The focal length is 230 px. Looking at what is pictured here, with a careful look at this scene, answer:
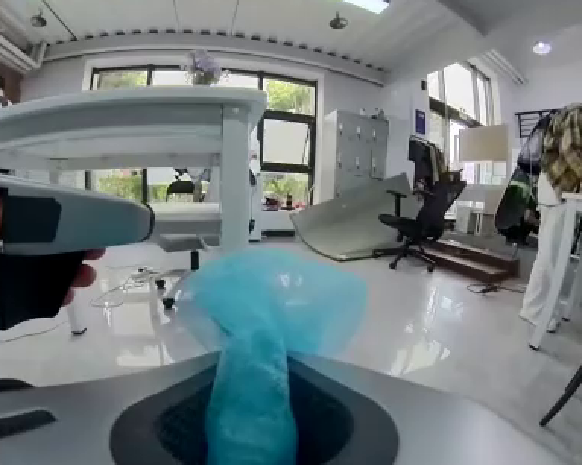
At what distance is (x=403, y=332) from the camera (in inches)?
42.27

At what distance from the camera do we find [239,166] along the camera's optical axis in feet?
1.206

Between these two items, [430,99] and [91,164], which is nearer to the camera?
[91,164]

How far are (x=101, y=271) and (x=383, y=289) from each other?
2.204 meters

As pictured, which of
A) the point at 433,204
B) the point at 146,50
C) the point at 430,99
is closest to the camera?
the point at 433,204

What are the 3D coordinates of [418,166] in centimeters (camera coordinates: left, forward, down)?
(-216.7, 363.6, -111.1)

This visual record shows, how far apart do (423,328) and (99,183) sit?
402.5 cm

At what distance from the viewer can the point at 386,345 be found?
96.0 centimetres

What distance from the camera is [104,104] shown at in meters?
0.266

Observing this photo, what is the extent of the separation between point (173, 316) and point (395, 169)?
3.548 meters

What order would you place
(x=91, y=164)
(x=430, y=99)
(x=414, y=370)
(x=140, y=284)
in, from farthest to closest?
1. (x=430, y=99)
2. (x=140, y=284)
3. (x=414, y=370)
4. (x=91, y=164)

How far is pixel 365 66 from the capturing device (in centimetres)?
337.4

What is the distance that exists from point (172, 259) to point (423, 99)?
5.222 m

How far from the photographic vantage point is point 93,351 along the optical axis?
25.72 inches

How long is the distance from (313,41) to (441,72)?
3680mm

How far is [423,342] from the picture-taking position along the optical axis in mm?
977

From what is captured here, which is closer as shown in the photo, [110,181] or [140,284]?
[140,284]

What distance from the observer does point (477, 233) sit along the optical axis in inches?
117.67

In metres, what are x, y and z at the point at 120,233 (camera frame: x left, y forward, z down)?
(0.088, 0.101, 0.000)

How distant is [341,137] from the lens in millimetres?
3060

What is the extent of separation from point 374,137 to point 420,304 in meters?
2.662

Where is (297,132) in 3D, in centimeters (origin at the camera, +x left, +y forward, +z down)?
(-11.9, 361.5, -162.4)

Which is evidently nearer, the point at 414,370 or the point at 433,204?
the point at 414,370
